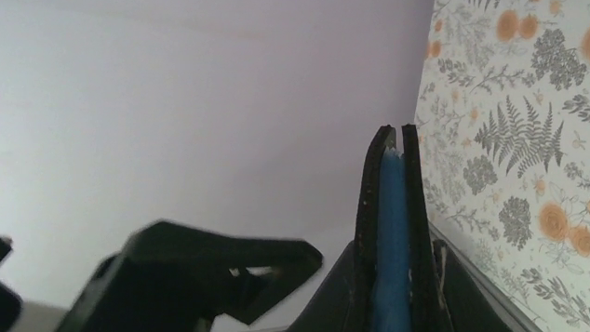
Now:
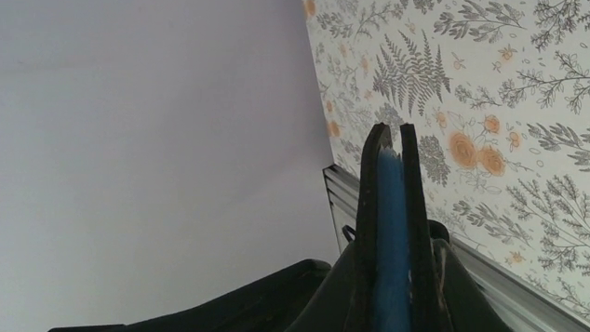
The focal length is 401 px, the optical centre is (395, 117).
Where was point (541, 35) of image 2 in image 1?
out of view
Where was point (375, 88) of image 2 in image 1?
[477, 139]
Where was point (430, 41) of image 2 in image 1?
[555, 115]
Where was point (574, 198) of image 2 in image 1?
out of view
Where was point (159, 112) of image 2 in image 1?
[277, 96]
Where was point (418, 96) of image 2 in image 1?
[522, 159]
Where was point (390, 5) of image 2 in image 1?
[523, 72]
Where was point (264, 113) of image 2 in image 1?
[357, 127]
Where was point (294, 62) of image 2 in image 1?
[399, 92]
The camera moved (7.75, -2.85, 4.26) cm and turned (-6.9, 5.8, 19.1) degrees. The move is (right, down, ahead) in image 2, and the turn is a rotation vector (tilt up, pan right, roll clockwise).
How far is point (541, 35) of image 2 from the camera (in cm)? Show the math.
In image 1: out of view, so can't triangulate
Depth ≈ 29.8 cm
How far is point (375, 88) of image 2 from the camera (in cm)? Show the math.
In image 1: (477, 139)
Lens distortion: small
Corrected for the turn = (477, 139) rotated by (6.9, -5.8, -19.1) degrees = (431, 70)
Parallax in x = 431 - 375 = 56 px
Pixels from centre = 431 - 395 = 36 px
Depth = (focal length · move right - pixels from centre · move ahead) / parallax = (401 · 7.75 - 36 · 4.26) / 56 = (3107.75 - 153.36) / 56 = 2954.39 / 56 = 52.8 cm
